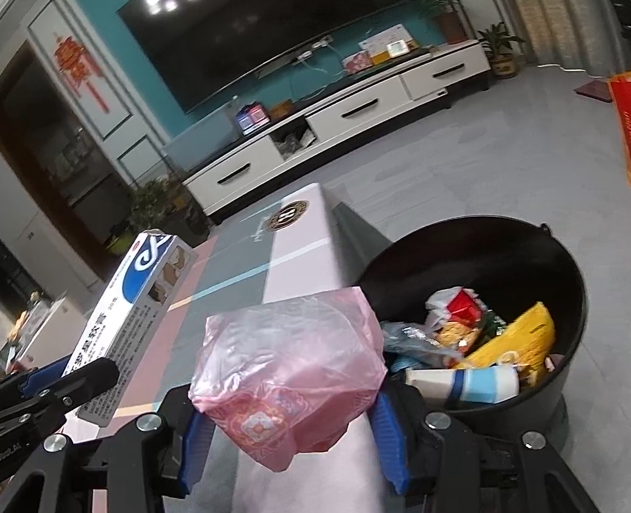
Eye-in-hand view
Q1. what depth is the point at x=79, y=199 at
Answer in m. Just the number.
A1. 2.89

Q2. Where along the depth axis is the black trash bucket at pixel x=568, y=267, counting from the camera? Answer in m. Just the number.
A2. 0.23

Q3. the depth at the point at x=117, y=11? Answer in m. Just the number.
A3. 1.49

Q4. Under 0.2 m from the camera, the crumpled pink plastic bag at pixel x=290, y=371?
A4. Yes.

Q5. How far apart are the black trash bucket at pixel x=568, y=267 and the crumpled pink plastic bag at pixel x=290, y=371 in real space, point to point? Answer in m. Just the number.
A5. 0.26

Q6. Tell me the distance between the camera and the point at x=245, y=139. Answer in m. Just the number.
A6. 1.86

